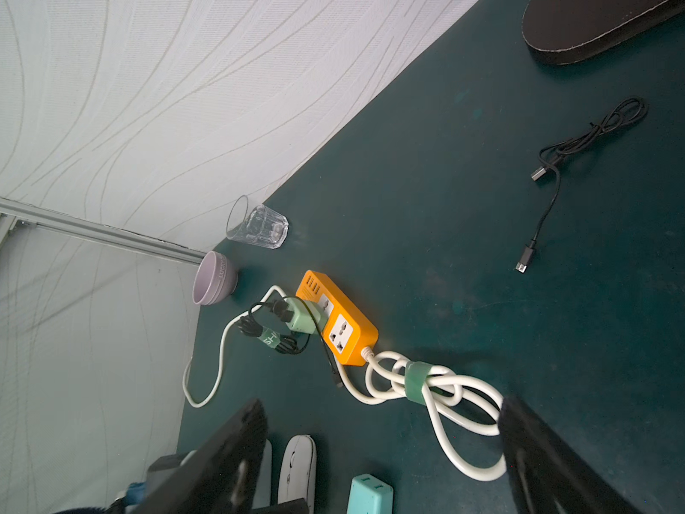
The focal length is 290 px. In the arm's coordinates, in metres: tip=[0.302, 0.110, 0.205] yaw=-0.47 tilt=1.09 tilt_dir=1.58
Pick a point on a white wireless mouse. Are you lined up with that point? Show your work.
White wireless mouse: pixel (296, 482)
Going straight down, the gripper lands at: (543, 406)
Gap right in the image: about -0.288 m
Gap up in the image: about -0.086 m
Image right, in the arm's axes = (cos(yaw), sin(yaw)) = (cos(-0.47), sin(-0.47)) = (0.892, -0.453)
Image up, in the arm's axes = (-sin(yaw), cos(yaw)) = (0.453, 0.892)
Move = gap right * image right + gap up * image up = -0.288 * (0.892, -0.453) + (-0.086) * (0.453, 0.892) = (-0.296, 0.054) m
Goal = tip + move = (0.302, 0.110) + (-0.296, 0.054) = (0.006, 0.164) m
Length of the move = sqrt((-0.296)^2 + 0.054^2) = 0.301 m
Lined up (within 0.02 m)? 0.301 >= 0.02, so no
